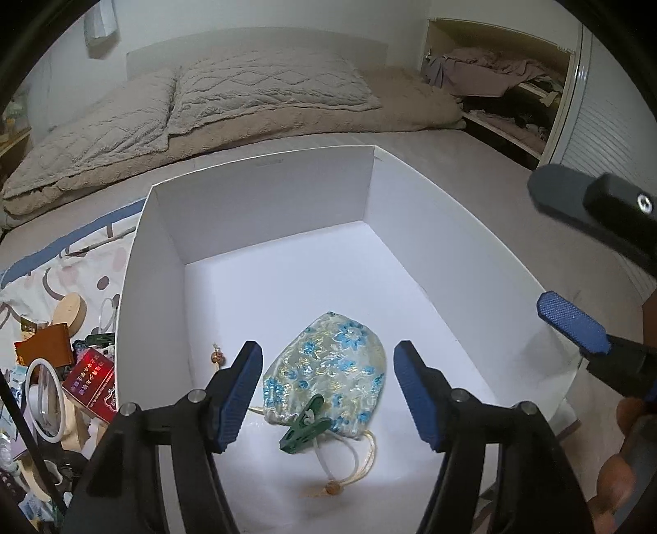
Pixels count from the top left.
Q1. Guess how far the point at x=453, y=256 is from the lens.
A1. The depth is 217 mm.

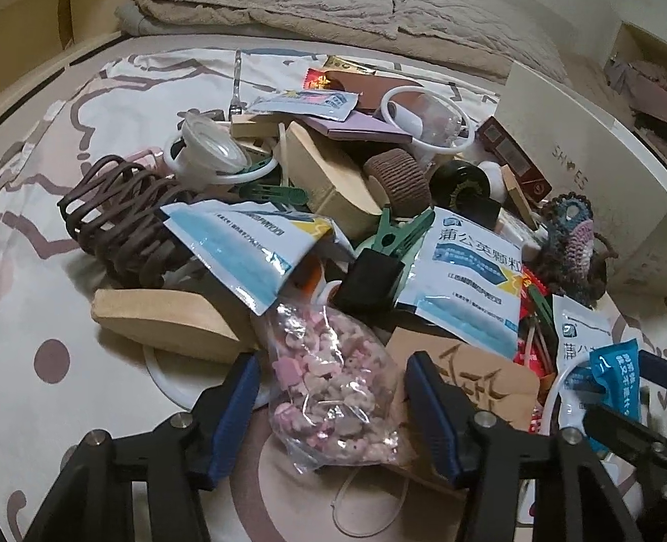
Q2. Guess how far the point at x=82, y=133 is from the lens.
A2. The depth is 214 mm.

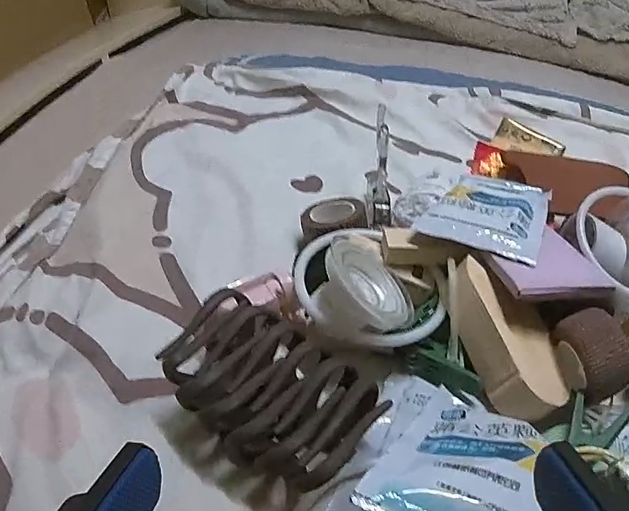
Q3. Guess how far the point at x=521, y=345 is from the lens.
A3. The depth is 187 mm.

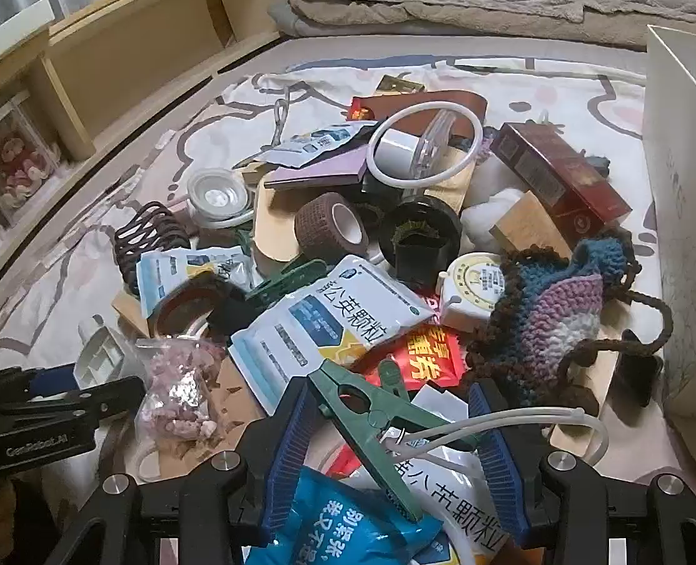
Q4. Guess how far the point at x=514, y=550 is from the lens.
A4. The depth is 103 mm.

